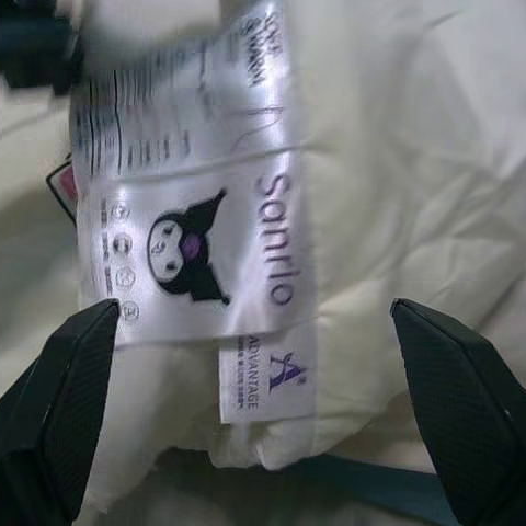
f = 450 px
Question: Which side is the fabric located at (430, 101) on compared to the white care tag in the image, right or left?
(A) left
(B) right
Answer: B

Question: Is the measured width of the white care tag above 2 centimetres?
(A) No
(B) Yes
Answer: B

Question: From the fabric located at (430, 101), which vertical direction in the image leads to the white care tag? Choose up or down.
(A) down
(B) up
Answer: A

